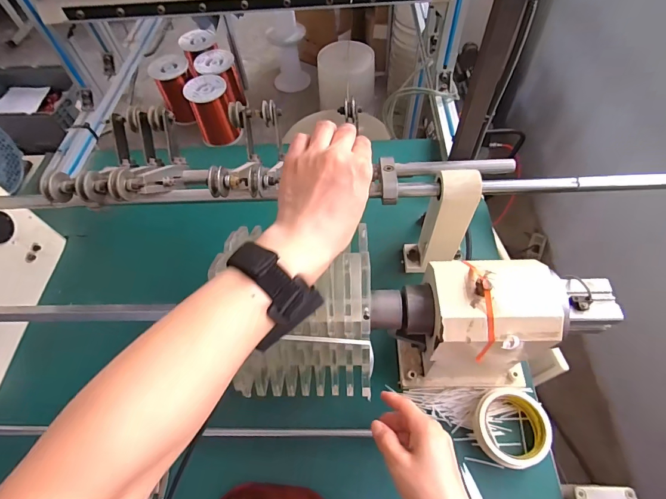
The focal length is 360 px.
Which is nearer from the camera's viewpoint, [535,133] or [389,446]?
[389,446]

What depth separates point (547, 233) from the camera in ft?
5.247

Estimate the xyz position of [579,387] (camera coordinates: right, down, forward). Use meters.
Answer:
(0.936, 0.524, 1.379)

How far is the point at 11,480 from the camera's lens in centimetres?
18.0

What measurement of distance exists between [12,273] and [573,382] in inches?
68.39

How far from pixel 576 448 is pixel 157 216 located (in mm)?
1633

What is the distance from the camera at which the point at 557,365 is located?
653 mm

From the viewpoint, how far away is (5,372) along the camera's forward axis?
60.4 cm

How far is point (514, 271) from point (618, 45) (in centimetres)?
137.9

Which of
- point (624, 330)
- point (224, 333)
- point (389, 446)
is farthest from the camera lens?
point (624, 330)

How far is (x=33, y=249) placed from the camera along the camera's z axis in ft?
2.194

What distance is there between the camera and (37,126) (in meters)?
1.933

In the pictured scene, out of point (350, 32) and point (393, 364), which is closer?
point (393, 364)

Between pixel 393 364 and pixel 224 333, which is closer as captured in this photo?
pixel 224 333

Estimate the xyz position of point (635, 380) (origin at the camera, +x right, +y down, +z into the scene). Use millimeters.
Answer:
(992, 430, 1194)

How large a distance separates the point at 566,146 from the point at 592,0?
0.533 meters

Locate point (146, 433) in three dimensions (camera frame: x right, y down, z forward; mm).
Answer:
(-99, 98, 193)

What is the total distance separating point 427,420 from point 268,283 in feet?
0.678

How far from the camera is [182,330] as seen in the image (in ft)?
0.728

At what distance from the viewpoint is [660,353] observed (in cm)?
114.3

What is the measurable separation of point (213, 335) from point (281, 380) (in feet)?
0.872

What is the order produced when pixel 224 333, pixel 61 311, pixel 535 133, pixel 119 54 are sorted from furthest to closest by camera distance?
pixel 535 133
pixel 119 54
pixel 61 311
pixel 224 333

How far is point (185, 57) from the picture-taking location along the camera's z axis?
2131 mm
